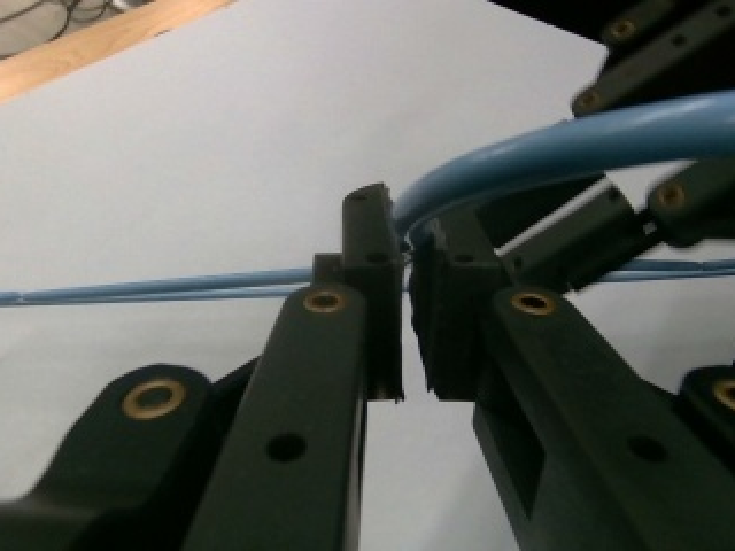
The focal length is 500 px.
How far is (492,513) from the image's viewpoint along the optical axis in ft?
0.708

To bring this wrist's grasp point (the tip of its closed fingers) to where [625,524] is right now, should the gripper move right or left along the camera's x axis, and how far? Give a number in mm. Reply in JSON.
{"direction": "right", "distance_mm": 18}

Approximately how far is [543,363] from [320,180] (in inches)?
11.37

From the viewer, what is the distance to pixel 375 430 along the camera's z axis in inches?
9.30

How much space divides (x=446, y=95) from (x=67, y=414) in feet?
1.126

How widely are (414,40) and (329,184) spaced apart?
21.1 centimetres

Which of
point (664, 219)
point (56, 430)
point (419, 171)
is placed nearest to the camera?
point (664, 219)

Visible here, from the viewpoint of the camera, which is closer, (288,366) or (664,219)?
(288,366)

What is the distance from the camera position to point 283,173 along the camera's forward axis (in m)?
0.342

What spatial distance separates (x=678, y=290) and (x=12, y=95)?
0.520m

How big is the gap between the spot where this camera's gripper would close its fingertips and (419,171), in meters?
0.253

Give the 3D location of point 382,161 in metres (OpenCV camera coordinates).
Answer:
(0.011, -0.081, 0.354)

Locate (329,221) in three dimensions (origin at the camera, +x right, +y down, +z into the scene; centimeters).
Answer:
(-2.4, -3.4, 31.7)

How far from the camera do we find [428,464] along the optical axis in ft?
0.747

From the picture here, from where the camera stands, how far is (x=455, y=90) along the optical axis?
41.3 centimetres

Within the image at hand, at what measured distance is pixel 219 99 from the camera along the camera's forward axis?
1.280ft

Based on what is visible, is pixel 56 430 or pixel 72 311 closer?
pixel 56 430

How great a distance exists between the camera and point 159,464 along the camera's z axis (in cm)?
5.5

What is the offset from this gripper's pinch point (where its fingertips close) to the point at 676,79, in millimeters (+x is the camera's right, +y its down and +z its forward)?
(78, -49, 26)

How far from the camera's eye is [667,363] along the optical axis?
26.5 centimetres

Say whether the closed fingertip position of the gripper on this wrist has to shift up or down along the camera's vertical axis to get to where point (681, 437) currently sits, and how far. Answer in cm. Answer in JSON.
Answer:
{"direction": "down", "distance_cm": 2.2}

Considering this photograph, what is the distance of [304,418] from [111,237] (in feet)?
0.943

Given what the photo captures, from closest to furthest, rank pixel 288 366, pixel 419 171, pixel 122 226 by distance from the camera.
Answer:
pixel 288 366, pixel 122 226, pixel 419 171

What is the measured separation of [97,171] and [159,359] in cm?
15.9

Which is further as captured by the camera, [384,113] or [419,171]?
[384,113]

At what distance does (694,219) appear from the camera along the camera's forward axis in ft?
0.364

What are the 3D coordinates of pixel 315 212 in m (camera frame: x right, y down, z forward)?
(-0.033, -0.041, 0.321)
